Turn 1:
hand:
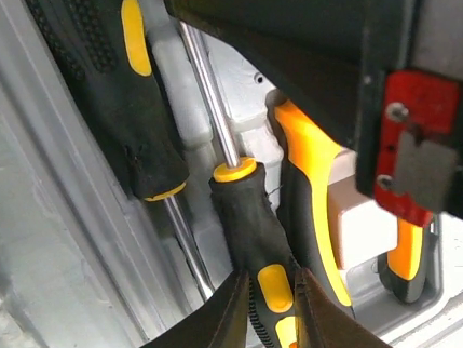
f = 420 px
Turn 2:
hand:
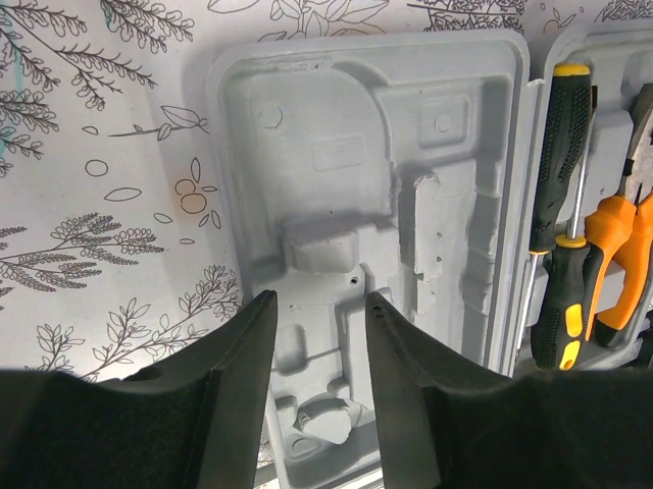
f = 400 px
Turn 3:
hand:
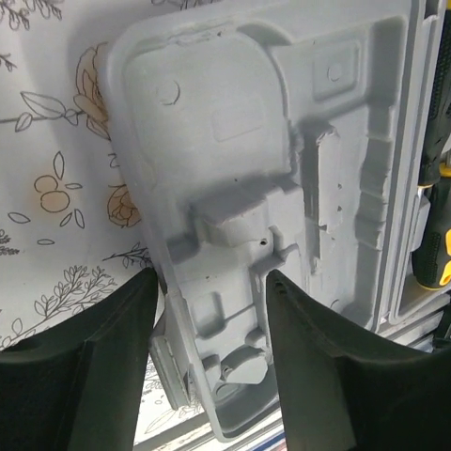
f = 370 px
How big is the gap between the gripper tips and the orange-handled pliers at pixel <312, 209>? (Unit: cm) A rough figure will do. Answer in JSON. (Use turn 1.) {"estimate_cm": 3}
